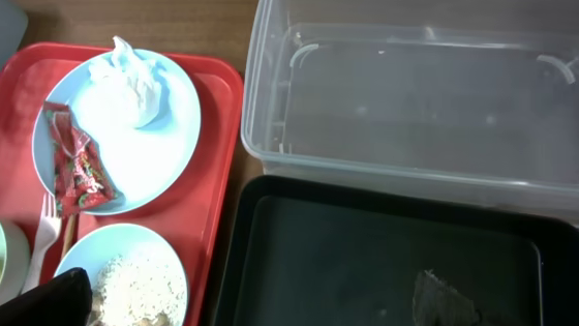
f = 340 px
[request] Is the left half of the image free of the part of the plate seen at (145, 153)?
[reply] no
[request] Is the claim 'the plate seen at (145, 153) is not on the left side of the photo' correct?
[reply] no
